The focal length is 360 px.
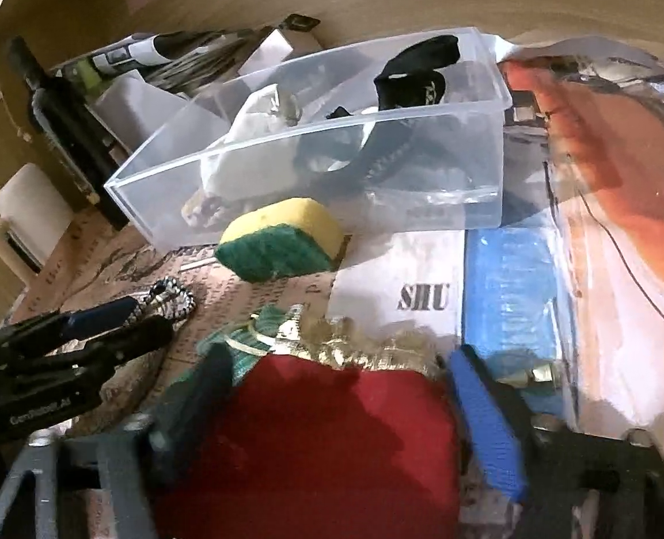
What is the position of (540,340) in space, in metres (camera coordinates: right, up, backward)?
(0.080, -0.028, -0.118)

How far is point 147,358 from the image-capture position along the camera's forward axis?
19.2cm

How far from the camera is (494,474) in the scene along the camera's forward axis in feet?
0.221

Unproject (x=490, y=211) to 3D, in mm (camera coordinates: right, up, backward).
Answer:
(80, 29, -165)

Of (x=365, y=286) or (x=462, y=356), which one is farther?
(x=365, y=286)

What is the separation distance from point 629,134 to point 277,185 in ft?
0.820

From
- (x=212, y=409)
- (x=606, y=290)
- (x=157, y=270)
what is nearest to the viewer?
(x=212, y=409)

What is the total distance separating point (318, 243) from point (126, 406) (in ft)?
0.468

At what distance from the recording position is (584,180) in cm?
16.8

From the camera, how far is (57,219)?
351mm

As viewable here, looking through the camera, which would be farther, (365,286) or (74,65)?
(74,65)

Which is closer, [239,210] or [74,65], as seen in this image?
[239,210]

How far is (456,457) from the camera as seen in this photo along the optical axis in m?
0.087

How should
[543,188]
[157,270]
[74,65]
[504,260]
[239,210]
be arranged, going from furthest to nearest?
[74,65]
[157,270]
[239,210]
[543,188]
[504,260]

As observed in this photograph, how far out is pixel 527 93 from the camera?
0.255 meters

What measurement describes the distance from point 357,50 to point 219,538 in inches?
12.32

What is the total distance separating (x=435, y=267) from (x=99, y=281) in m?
0.306

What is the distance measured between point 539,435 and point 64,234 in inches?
19.45

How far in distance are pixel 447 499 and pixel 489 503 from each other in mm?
21

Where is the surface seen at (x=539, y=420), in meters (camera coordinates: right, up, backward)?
(0.050, -0.037, -0.069)

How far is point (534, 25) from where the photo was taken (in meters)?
0.254

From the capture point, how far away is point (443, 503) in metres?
0.075

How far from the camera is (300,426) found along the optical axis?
9.9 cm
